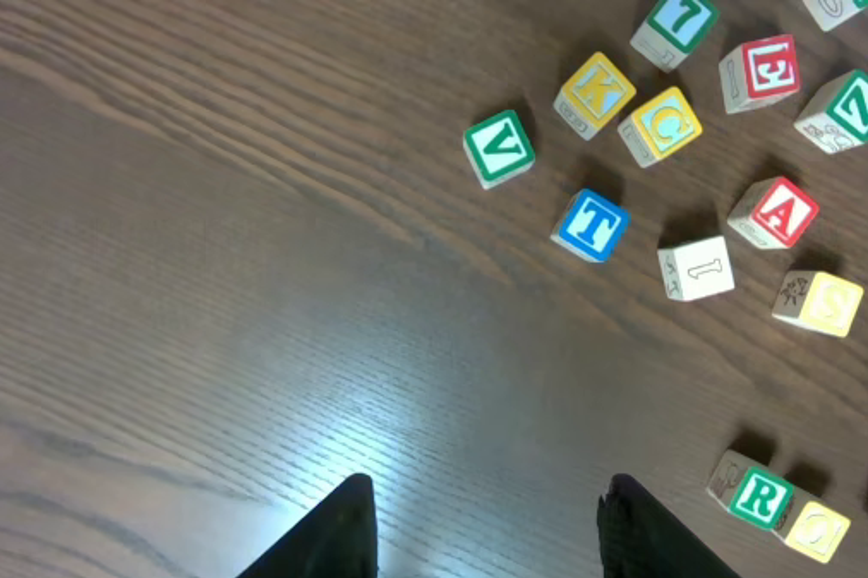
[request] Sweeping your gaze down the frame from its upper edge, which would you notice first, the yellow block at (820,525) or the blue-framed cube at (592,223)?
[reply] The blue-framed cube.
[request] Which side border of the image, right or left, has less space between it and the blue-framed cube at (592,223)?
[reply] Right.
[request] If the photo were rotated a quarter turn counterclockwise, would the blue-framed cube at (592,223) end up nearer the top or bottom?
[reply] Top.
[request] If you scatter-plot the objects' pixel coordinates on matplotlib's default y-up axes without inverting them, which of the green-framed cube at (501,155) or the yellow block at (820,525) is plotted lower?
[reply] The green-framed cube.
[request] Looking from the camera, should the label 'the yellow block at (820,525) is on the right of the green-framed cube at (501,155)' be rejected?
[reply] No.
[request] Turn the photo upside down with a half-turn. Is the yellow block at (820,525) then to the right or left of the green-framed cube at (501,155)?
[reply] Left.
